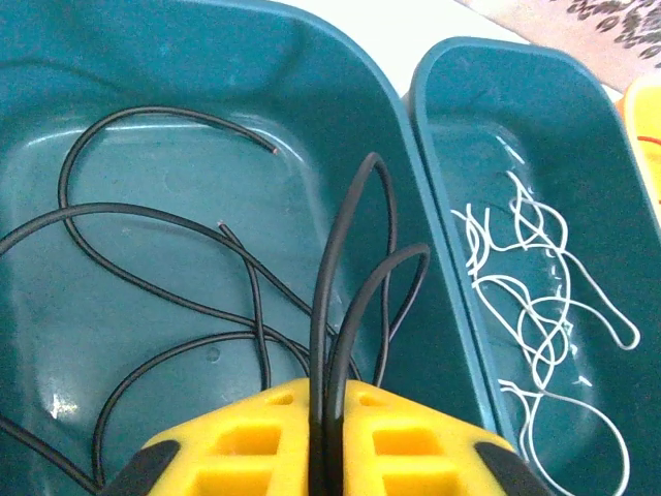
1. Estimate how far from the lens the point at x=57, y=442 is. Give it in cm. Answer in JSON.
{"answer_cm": 14.2}
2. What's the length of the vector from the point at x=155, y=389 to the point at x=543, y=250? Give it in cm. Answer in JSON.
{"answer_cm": 25.5}
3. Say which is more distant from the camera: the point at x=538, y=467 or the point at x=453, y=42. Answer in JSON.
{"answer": "point at x=538, y=467"}
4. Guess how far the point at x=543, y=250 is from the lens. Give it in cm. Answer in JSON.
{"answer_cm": 27.9}
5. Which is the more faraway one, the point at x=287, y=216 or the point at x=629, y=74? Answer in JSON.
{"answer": "point at x=629, y=74"}
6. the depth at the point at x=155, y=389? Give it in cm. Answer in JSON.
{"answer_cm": 16.0}
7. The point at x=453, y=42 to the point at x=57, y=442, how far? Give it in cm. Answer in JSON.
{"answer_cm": 23.2}
